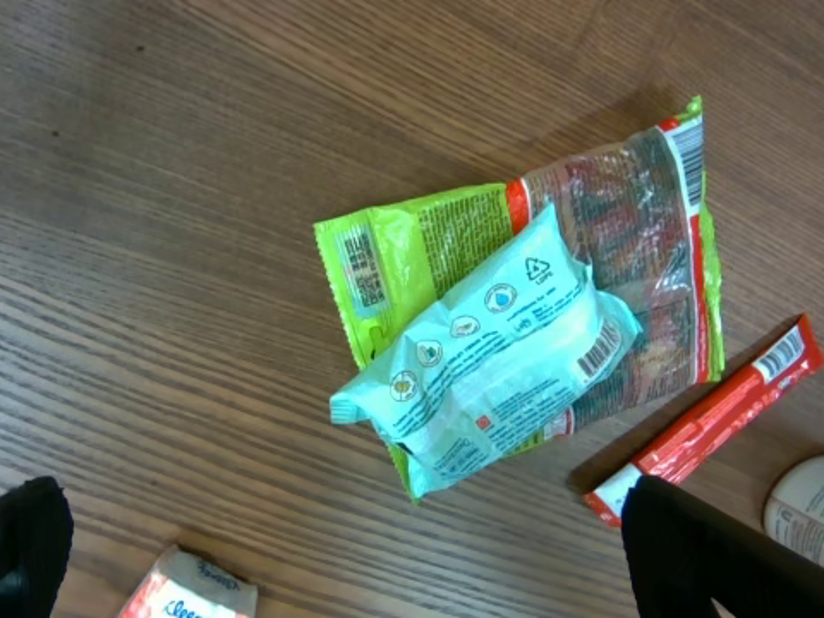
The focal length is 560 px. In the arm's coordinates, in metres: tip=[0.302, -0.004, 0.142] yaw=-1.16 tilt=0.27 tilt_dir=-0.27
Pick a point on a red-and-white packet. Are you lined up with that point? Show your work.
Red-and-white packet: pixel (792, 359)
Going straight down, the gripper lands at: (287, 299)
Offset right in the picture ≈ 0.267 m
Offset up in the picture ≈ -0.039 m
Picture right, in the arm's axes = (cos(yaw), sin(yaw)) = (cos(-1.16), sin(-1.16)) = (0.399, -0.917)
Picture up, in the arm's axes = (-sin(yaw), cos(yaw)) = (0.917, 0.399)
Move = offset right × picture right + offset up × picture up = 0.267 × (0.399, -0.917) + (-0.039) × (0.917, 0.399) = (0.071, -0.260) m
New position = tip + move = (0.302, -0.004) + (0.071, -0.260) = (0.373, -0.264) m
Length of the move = √(0.071² + (-0.260)²) = 0.270 m
Lined up (within 0.02 m)? 0.270 ≥ 0.02, so no
